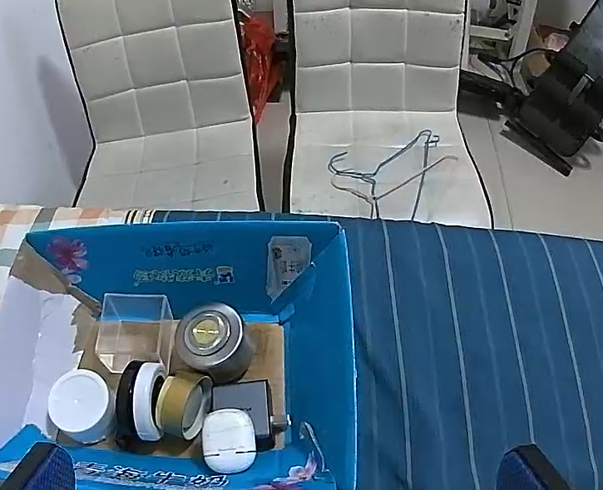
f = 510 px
Query: The surface at [27, 225] and the surface at [214, 197]: distance, in cm? Return JSON.
Result: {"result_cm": 47.5}
Query: The surface at [119, 140] or the surface at [339, 368]: which one is nearer the camera? Return JSON.
Result: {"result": "surface at [339, 368]"}
Query: please estimate depth for the surface at [33, 235]
[cm] Return JSON.
Result: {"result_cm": 47.0}
